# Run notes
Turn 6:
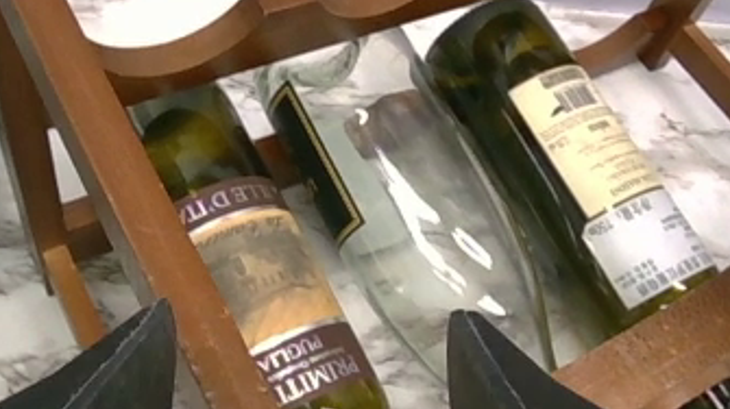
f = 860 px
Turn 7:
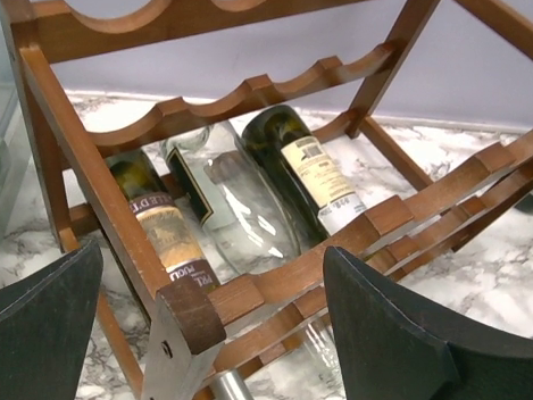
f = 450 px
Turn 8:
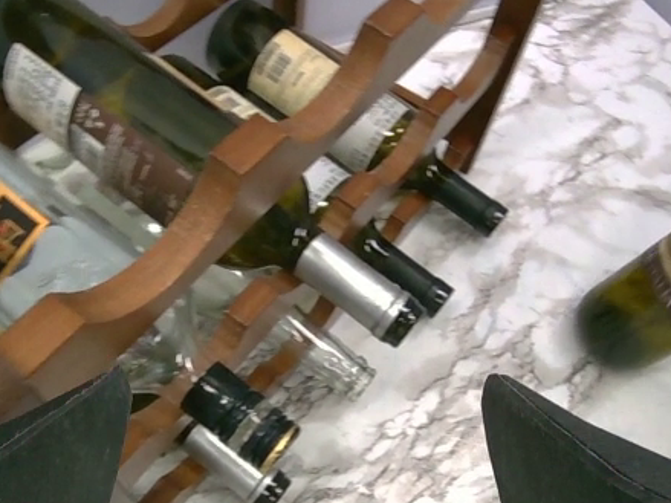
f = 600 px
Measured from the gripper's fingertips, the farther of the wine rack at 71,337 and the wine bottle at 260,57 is the wine bottle.
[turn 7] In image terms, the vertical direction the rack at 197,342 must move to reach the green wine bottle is up.
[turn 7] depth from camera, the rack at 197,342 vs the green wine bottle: closer
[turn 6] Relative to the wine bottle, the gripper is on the left.
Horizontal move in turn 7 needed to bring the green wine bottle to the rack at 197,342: left.
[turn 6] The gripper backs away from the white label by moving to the left.
